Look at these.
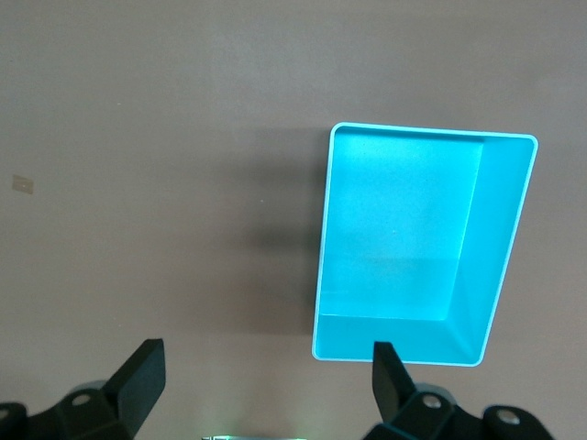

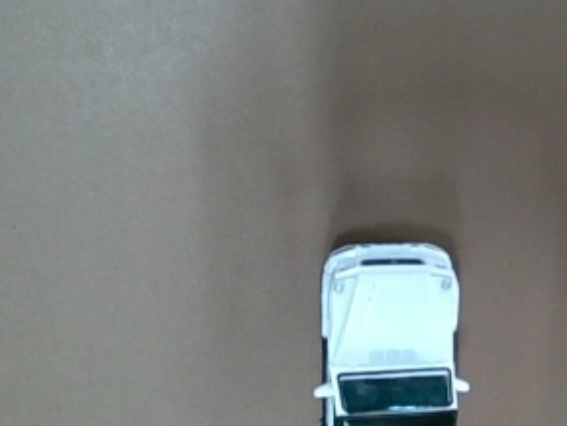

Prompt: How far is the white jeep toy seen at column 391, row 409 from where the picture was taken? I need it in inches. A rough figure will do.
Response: 10 in

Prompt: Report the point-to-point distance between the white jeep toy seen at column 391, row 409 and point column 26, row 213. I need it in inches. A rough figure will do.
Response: 6 in

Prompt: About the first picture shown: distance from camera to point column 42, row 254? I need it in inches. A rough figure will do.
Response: 22 in

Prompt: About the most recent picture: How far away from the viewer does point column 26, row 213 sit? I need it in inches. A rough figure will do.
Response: 12 in

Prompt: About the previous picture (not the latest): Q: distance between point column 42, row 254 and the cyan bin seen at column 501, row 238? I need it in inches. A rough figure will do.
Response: 26 in

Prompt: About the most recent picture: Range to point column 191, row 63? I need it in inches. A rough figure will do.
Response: 11 in

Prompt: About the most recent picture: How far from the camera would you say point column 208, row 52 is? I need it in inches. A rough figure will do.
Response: 11 in

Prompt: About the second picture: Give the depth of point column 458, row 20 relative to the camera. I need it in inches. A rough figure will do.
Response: 11 in

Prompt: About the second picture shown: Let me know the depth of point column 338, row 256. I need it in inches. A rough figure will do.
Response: 11 in

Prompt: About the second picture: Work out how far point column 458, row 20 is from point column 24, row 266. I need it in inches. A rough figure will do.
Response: 7 in

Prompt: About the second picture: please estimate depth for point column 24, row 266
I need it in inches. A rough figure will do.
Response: 12 in

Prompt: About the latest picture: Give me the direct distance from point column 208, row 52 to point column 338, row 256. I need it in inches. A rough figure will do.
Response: 3 in

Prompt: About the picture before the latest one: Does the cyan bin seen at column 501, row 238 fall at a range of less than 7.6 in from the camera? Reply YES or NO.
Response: NO

